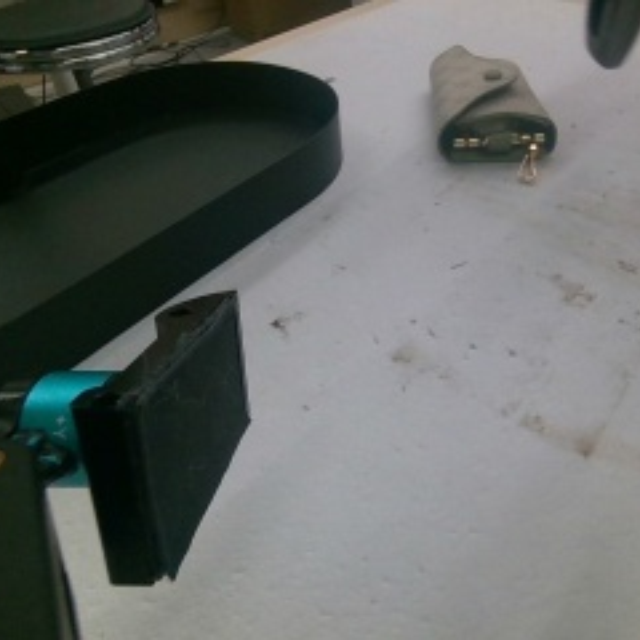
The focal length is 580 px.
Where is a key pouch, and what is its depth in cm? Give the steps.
Position in the image: (494, 121)
Edges: (436, 104), (540, 104)
Span in pixels = 540 - 436 = 104 px
Physical span ≈ 5.6 cm
Distance = focal length * physical span / span in pixels = 580 * 5.6 / 104 = 31.2 cm
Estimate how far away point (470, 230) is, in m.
0.267
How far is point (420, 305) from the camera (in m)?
0.226
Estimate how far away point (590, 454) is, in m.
0.174
